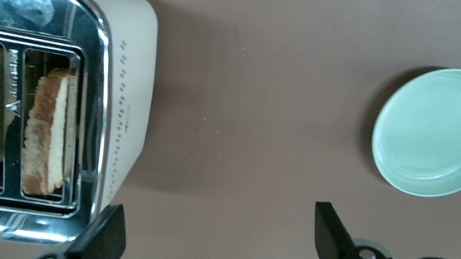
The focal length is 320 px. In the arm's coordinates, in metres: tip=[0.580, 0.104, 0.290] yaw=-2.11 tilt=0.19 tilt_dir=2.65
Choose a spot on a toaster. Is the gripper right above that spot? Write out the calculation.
Toaster: at (65, 46)
Spot straight below the gripper: (231, 74)
Error right in the picture ≈ -0.125 m
Error up in the picture ≈ 0.071 m
Picture right, in the arm's axes = (cos(yaw), sin(yaw)) = (cos(-2.11), sin(-2.11)) = (-0.513, -0.858)
Picture up, in the arm's axes = (-sin(yaw), cos(yaw)) = (0.858, -0.513)
Move = error right × picture right + error up × picture up = -0.125 × (-0.513, -0.858) + 0.071 × (0.858, -0.513) = (0.125, 0.071) m
Goal = tip + move = (0.580, 0.104) + (0.125, 0.071) = (0.705, 0.175) m
Length of the move = √(0.125² + 0.071²) = 0.144 m
Lined up (within 0.02 m)? 0.144 ≥ 0.02, so no
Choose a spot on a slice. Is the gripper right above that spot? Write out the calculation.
Slice: at (44, 176)
Spot straight below the gripper: (231, 74)
Error right in the picture ≈ -0.141 m
Error up in the picture ≈ -0.024 m
Picture right, in the arm's axes = (cos(yaw), sin(yaw)) = (cos(-2.11), sin(-2.11)) = (-0.513, -0.858)
Picture up, in the arm's axes = (-sin(yaw), cos(yaw)) = (0.858, -0.513)
Move = error right × picture right + error up × picture up = -0.141 × (-0.513, -0.858) + (-0.024) × (0.858, -0.513) = (0.052, 0.133) m
Goal = tip + move = (0.580, 0.104) + (0.052, 0.133) = (0.632, 0.237) m
Length of the move = √(0.052² + 0.133²) = 0.143 m
Lined up (within 0.02 m)? 0.143 ≥ 0.02, so no
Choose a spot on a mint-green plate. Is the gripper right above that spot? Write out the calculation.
Mint-green plate: at (439, 134)
Spot straight below the gripper: (231, 74)
Error right in the picture ≈ 0.307 m
Error up in the picture ≈ -0.098 m
Picture right, in the arm's axes = (cos(yaw), sin(yaw)) = (cos(-2.11), sin(-2.11)) = (-0.513, -0.858)
Picture up, in the arm's axes = (-sin(yaw), cos(yaw)) = (0.858, -0.513)
Move = error right × picture right + error up × picture up = 0.307 × (-0.513, -0.858) + (-0.098) × (0.858, -0.513) = (-0.242, -0.213) m
Goal = tip + move = (0.580, 0.104) + (-0.242, -0.213) = (0.338, -0.109) m
Length of the move = √((-0.242)² + (-0.213)²) = 0.322 m
Lined up (within 0.02 m)? 0.322 ≥ 0.02, so no
